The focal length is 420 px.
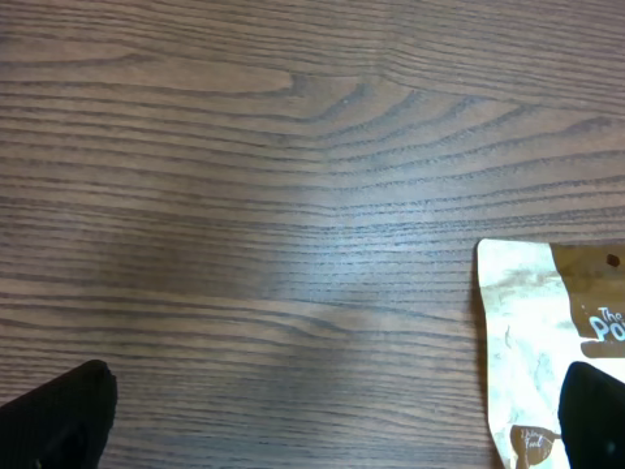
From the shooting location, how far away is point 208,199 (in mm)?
226

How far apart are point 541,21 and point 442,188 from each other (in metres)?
0.12

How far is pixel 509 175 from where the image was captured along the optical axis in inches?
9.28

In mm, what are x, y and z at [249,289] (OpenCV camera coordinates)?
(-33, 29, 224)

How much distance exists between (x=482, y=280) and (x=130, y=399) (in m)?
0.20

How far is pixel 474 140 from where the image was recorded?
23.6 cm

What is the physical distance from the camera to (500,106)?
238 mm

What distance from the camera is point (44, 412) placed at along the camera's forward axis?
7.4cm

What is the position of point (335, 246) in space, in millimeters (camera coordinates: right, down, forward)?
(12, 7, 227)

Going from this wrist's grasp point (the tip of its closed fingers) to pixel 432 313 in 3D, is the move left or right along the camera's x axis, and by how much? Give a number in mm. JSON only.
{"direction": "right", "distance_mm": 62}

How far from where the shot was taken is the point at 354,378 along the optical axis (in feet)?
0.73

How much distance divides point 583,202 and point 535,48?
9.5 cm

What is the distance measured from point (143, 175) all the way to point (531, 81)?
22.5cm

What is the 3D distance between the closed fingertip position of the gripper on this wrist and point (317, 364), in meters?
0.13

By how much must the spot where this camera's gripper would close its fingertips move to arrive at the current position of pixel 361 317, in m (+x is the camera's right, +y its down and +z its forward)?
(0.023, 0.010, 0.131)

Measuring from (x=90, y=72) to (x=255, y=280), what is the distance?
14.0 cm

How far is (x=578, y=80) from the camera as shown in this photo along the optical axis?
242mm

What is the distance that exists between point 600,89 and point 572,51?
0.03m

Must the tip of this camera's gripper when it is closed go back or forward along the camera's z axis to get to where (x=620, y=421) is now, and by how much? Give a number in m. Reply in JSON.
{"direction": "back", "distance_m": 0.026}

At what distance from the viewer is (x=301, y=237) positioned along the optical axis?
22.7 cm

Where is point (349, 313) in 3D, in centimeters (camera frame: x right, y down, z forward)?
(2.0, 4.2, 22.6)

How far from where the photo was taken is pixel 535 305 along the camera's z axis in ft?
0.73
